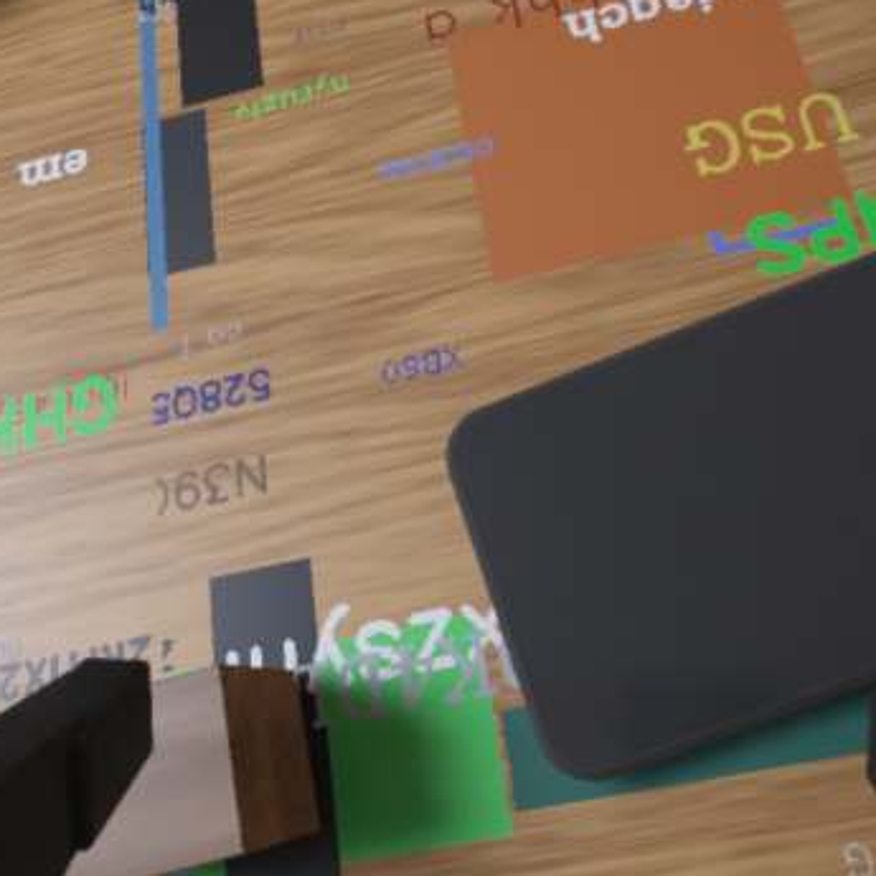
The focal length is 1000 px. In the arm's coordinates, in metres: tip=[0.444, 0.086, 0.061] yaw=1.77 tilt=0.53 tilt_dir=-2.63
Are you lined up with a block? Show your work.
Block: pixel (206, 780)
Spot straight below the gripper: (582, 715)
Error right in the image ~ -0.054 m
Error up in the image ~ -0.011 m
Image right, in the arm's axes = (cos(yaw), sin(yaw)) = (cos(1.77), sin(1.77)) = (-0.198, 0.980)
Image up, in the arm's axes = (-sin(yaw), cos(yaw)) = (-0.980, -0.198)
Move = error right * image right + error up * image up = -0.054 * (-0.198, 0.980) + (-0.011) * (-0.980, -0.198) = (0.021, -0.051) m
New position = tip + move = (0.444, 0.086) + (0.021, -0.051) = (0.465, 0.035) m
Distance to move = sqrt(0.021**2 + (-0.051)**2) = 0.055 m
Lined up (within 0.02 m)? 0.055 >= 0.02, so no
